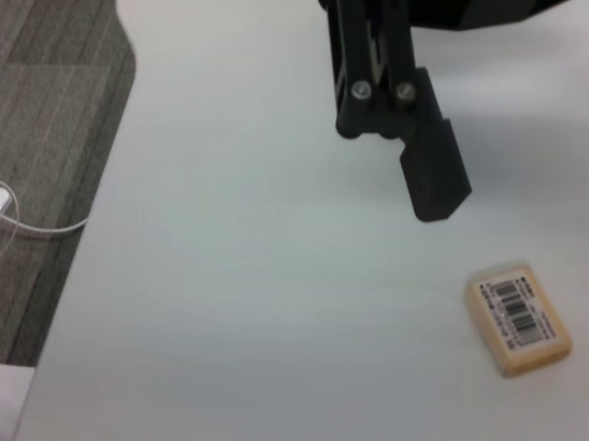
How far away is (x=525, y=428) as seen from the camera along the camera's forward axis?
20.1 centimetres

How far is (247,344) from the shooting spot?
226mm

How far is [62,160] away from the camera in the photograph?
4.341 feet

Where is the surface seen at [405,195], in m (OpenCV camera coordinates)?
(0.043, -0.010, 0.251)

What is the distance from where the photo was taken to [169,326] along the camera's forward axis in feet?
0.764

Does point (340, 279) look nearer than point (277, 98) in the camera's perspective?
Yes

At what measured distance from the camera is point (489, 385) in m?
0.210

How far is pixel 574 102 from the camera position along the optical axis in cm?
26.7

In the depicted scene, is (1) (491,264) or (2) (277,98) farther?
(2) (277,98)

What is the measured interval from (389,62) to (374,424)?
114mm

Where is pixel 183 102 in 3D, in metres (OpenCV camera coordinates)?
(-0.049, -0.052, 0.289)

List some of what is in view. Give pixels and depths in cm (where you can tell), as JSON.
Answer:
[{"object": "grey carpet", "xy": [39, 81], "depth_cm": 145.0}, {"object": "white cable", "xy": [43, 231]}]

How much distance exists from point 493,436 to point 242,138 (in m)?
0.151

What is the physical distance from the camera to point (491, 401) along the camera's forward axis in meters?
0.207

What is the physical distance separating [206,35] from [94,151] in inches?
42.52

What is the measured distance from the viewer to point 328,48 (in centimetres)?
29.7

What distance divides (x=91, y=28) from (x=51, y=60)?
0.403 feet

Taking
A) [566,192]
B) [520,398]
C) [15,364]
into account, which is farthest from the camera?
[15,364]
